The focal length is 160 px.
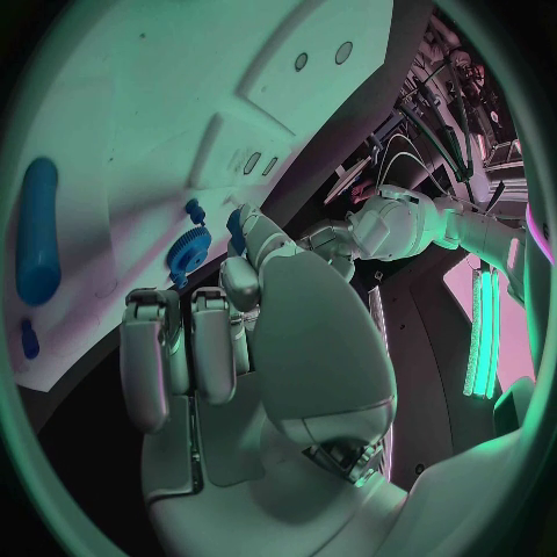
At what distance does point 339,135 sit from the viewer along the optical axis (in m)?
0.246

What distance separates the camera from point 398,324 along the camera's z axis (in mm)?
1719

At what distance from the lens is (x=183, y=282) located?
0.191 meters

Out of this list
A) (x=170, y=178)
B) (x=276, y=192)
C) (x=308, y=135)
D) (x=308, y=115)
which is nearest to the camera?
(x=170, y=178)

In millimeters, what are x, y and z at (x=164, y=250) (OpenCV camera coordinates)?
(-113, -23, 136)

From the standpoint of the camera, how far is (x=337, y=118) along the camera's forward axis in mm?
183

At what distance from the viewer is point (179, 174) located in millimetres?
87

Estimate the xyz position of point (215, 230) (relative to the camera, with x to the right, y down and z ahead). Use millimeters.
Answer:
(-81, -53, 202)

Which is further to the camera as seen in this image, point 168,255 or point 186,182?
point 168,255

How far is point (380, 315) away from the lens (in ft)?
7.138

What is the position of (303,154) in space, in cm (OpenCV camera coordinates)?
(4.7, -15.9, 21.9)

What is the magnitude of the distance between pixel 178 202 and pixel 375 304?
307.1cm

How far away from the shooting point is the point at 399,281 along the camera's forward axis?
91.63 inches

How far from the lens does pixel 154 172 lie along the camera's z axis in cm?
6.9

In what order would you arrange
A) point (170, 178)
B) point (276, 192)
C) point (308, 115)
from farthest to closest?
point (276, 192) → point (308, 115) → point (170, 178)

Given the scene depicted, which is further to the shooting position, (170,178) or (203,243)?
(203,243)

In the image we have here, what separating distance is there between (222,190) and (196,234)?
4.7cm

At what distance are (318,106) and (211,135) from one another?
124 millimetres

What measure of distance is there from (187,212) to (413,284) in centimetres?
299.0

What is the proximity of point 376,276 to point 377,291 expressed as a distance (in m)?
0.279

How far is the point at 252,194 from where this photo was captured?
0.205 m

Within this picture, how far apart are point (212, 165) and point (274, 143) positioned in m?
0.069
